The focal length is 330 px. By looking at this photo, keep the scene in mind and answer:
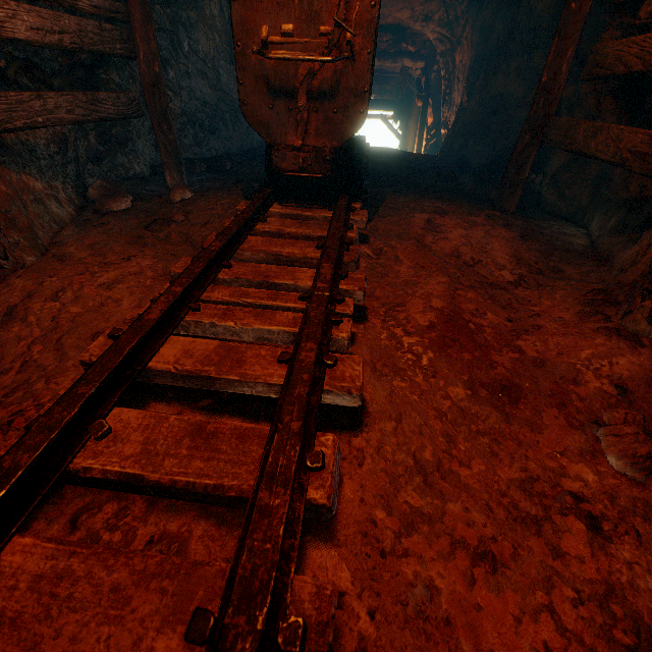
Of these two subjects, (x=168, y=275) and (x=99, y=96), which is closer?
(x=168, y=275)

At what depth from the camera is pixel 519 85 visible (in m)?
5.27

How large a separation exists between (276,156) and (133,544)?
8.79 ft

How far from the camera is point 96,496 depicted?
1.02 meters

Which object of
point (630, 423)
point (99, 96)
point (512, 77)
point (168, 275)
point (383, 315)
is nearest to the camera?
point (630, 423)

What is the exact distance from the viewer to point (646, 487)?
46.8 inches

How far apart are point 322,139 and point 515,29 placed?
5221 mm

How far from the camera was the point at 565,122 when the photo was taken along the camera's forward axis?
3035 millimetres

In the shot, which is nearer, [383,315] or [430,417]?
[430,417]

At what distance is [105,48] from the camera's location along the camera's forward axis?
10.5ft

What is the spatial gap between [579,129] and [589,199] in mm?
1376

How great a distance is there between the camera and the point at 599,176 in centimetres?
371

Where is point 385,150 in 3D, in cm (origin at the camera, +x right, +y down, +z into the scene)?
(130, -382, 709)

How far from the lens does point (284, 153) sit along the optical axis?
266cm

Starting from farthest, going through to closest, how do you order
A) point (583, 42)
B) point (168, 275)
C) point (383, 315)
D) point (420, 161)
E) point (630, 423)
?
1. point (420, 161)
2. point (583, 42)
3. point (168, 275)
4. point (383, 315)
5. point (630, 423)

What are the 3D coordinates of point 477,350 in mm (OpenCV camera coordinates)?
(835, 138, 1800)

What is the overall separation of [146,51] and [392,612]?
5.00 m

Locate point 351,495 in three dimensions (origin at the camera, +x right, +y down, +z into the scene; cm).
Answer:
(9, 59, 114)

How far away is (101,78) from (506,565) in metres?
5.60

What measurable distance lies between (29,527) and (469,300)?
2362 millimetres

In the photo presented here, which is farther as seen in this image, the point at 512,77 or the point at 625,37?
the point at 512,77

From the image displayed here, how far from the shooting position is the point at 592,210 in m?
3.79

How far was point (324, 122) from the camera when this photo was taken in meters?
2.53
